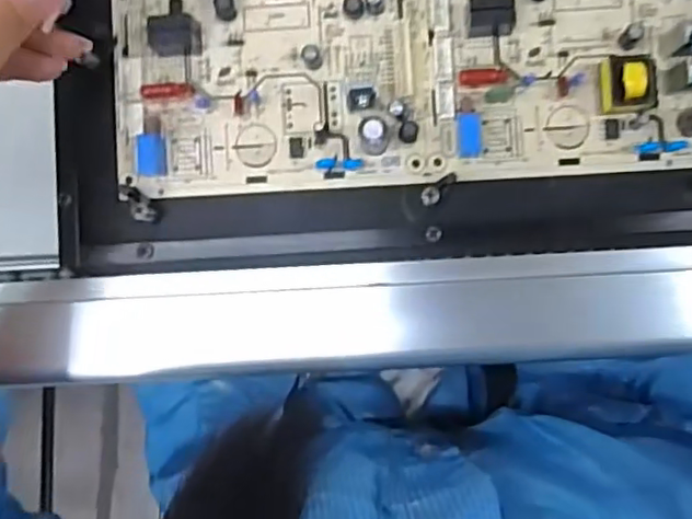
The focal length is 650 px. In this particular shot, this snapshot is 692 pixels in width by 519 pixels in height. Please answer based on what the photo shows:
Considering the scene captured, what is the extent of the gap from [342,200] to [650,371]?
290mm

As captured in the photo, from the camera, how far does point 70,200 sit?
12.04 inches

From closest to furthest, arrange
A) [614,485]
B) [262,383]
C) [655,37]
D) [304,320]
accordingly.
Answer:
[614,485], [655,37], [262,383], [304,320]

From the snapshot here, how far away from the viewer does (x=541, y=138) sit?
29.8 cm

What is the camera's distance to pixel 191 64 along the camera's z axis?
12.20 inches

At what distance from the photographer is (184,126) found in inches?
12.26

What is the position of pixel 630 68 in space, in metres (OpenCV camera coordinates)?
(0.123, -0.083, 0.275)

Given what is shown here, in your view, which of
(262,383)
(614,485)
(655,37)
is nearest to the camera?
(614,485)

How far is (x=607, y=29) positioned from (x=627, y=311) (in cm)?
33.6

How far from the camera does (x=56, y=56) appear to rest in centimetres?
26.9

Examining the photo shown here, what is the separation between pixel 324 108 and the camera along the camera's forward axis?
30.6 cm

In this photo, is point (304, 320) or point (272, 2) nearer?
point (272, 2)

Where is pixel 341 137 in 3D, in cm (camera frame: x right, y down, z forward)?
(-0.2, -5.8, 30.6)

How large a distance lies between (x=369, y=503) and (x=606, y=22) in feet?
0.772

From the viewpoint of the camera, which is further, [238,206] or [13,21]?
[238,206]

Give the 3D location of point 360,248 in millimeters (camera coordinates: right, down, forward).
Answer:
(7, -6, 307)

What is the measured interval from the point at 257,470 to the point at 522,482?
100mm

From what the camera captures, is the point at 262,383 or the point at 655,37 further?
the point at 262,383

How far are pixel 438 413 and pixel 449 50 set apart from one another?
231 mm

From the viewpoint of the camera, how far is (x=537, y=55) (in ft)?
0.977

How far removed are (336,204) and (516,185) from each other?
8.4cm

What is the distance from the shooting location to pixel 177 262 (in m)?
0.301

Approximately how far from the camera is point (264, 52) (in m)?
0.309
